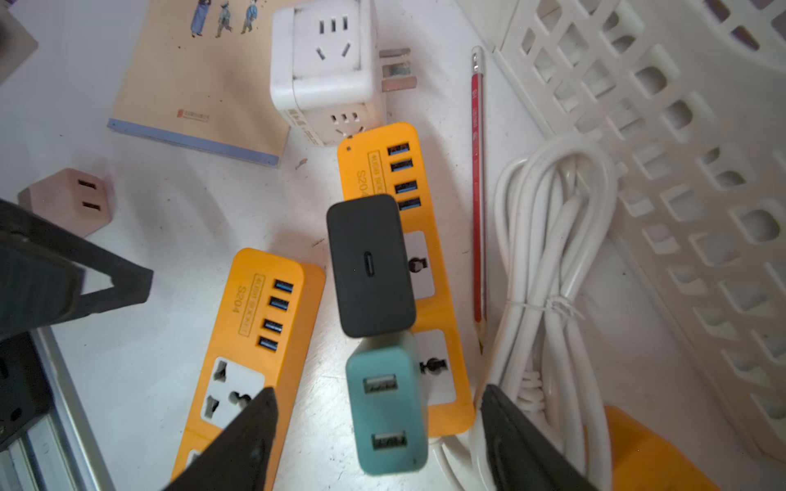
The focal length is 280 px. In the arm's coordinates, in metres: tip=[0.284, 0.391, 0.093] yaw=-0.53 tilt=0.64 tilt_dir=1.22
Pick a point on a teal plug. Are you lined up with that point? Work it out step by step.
Teal plug: pixel (388, 404)
Where the gripper would land if lowered vertically: (384, 397)
Offset right in the image ≈ 0.001 m
Offset up in the image ≈ -0.002 m
Image right, in the arm's axes = (cos(yaw), sin(yaw)) = (cos(-0.53), sin(-0.53)) = (0.863, -0.506)
Image up, in the arm's axes = (-sin(yaw), cos(yaw)) = (0.506, 0.863)
Move = offset right × image right + offset up × image up = 0.001 × (0.863, -0.506) + (-0.002) × (0.506, 0.863) = (0.000, -0.002) m
Target = tip + move = (0.284, 0.391) + (0.000, -0.002) = (0.284, 0.389) m
Length of the move = √(0.000² + (-0.002)²) = 0.002 m
Lined up (within 0.02 m)? 0.002 < 0.02, so yes
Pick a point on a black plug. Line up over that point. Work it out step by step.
Black plug: pixel (371, 263)
Where the gripper would land if lowered vertically: (384, 397)
Offset right in the image ≈ -0.005 m
Offset up in the image ≈ 0.046 m
Image right, in the arm's axes = (cos(yaw), sin(yaw)) = (cos(-0.53), sin(-0.53)) = (0.863, -0.506)
Image up, in the arm's axes = (-sin(yaw), cos(yaw)) = (0.506, 0.863)
Move = offset right × image right + offset up × image up = -0.005 × (0.863, -0.506) + 0.046 × (0.506, 0.863) = (0.019, 0.042) m
Target = tip + move = (0.284, 0.391) + (0.019, 0.042) = (0.303, 0.433) m
Length of the move = √(0.019² + 0.042²) = 0.046 m
Lined up before moving (within 0.02 m)? 0.046 ≥ 0.02, so no
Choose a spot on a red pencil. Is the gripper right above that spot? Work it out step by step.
Red pencil: pixel (476, 182)
Where the gripper would land if lowered vertically: (384, 397)
Offset right in the image ≈ 0.050 m
Offset up in the image ≈ 0.102 m
Image right, in the arm's axes = (cos(yaw), sin(yaw)) = (cos(-0.53), sin(-0.53)) = (0.863, -0.506)
Image up, in the arm's axes = (-sin(yaw), cos(yaw)) = (0.506, 0.863)
Move = offset right × image right + offset up × image up = 0.050 × (0.863, -0.506) + 0.102 × (0.506, 0.863) = (0.095, 0.063) m
Target = tip + move = (0.284, 0.391) + (0.095, 0.063) = (0.379, 0.454) m
Length of the move = √(0.095² + 0.063²) = 0.114 m
Lined up (within 0.02 m)? 0.114 ≥ 0.02, so no
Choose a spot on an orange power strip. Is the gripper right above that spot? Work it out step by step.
Orange power strip: pixel (374, 170)
Where the gripper would land if lowered vertically: (384, 397)
Offset right in the image ≈ -0.013 m
Offset up in the image ≈ 0.100 m
Image right, in the arm's axes = (cos(yaw), sin(yaw)) = (cos(-0.53), sin(-0.53)) = (0.863, -0.506)
Image up, in the arm's axes = (-sin(yaw), cos(yaw)) = (0.506, 0.863)
Move = offset right × image right + offset up × image up = -0.013 × (0.863, -0.506) + 0.100 × (0.506, 0.863) = (0.039, 0.093) m
Target = tip + move = (0.284, 0.391) + (0.039, 0.093) = (0.323, 0.484) m
Length of the move = √(0.039² + 0.093²) = 0.101 m
Lined up (within 0.02 m)? 0.101 ≥ 0.02, so no
